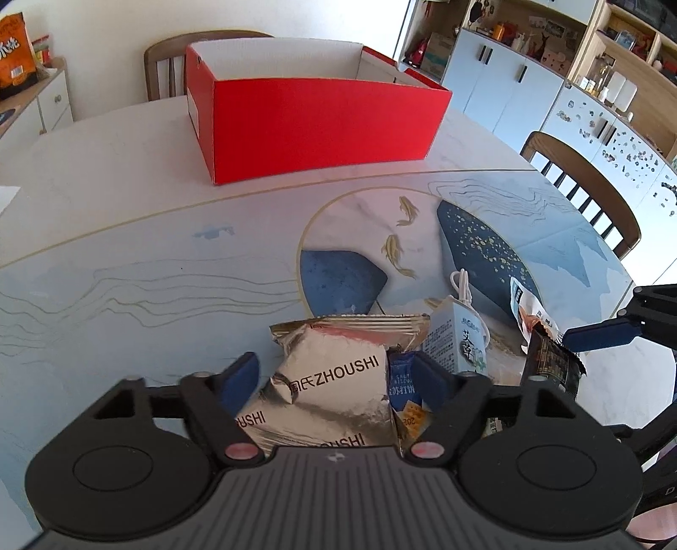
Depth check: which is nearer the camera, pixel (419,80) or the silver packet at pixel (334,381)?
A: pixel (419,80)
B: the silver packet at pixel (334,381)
B
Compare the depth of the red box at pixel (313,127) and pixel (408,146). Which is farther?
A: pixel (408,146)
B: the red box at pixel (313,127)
A
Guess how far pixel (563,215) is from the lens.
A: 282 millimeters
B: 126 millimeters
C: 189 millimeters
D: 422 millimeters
D
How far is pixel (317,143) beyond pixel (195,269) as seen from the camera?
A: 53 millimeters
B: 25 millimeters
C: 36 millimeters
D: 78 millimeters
D
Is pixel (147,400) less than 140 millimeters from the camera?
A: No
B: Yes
B
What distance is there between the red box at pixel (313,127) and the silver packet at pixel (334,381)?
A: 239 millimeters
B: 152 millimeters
A
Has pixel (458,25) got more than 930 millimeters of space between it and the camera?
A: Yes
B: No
A
